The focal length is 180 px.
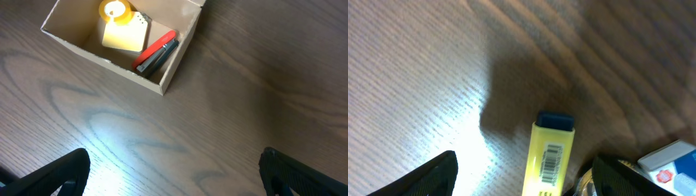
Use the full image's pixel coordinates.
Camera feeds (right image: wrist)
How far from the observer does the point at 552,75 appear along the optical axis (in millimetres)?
111

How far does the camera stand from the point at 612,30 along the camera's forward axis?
4.08 inches

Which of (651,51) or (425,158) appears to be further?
(425,158)

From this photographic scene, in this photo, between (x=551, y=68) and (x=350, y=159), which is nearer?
(x=551, y=68)

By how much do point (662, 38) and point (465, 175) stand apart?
157mm

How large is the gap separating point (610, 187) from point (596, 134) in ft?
0.144

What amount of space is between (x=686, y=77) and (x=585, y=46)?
0.212 feet

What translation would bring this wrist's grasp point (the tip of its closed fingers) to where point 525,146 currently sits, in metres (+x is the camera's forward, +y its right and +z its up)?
(0.026, 0.002, 0.001)

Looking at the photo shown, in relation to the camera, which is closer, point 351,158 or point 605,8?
point 605,8

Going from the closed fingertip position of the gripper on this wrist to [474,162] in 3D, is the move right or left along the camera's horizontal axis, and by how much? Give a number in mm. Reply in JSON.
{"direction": "left", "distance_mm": 34}

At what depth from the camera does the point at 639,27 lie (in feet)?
0.336

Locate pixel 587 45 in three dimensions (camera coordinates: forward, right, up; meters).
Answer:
(0.106, 0.039, 0.032)

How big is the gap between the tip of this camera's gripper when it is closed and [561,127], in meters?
0.030

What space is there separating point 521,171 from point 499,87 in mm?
62

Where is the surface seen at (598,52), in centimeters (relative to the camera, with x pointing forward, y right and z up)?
(10.7, 4.6, 2.8)

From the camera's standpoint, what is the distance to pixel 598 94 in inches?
4.39

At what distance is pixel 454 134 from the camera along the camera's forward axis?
0.123m

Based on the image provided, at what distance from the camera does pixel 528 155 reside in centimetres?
11.2

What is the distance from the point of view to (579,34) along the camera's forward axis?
0.346 ft

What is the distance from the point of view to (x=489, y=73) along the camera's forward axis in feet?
0.372

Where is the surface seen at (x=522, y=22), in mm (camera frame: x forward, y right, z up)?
(106, 0, 46)

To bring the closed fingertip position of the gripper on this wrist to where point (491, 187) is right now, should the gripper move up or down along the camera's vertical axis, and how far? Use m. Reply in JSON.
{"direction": "down", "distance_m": 0.032}

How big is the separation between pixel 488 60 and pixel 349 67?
9.6cm

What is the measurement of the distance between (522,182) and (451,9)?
4.90 inches

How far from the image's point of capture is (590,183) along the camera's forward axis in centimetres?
11.7
